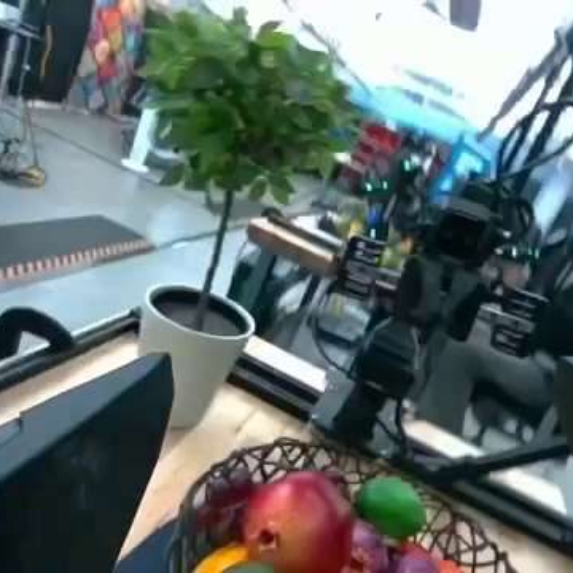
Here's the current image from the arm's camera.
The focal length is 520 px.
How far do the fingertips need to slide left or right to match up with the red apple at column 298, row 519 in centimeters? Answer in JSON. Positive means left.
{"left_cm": 3.1}

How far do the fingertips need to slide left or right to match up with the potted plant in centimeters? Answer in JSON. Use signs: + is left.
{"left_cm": 7.7}

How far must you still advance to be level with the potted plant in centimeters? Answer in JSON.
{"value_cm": 39.4}

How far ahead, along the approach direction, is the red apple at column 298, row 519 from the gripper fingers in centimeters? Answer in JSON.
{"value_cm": 18.6}

